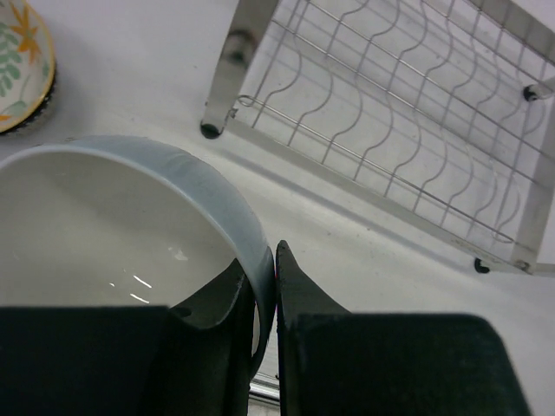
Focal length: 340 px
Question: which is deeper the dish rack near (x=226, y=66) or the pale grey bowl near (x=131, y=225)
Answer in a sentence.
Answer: It's the dish rack.

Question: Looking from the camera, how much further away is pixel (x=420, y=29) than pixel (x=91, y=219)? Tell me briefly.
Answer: by 28.3cm

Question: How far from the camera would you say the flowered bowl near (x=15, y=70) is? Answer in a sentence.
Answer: The camera is 26.7cm from the flowered bowl near (x=15, y=70).

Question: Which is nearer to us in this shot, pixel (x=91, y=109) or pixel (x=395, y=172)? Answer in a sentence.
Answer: I'd say pixel (x=91, y=109).

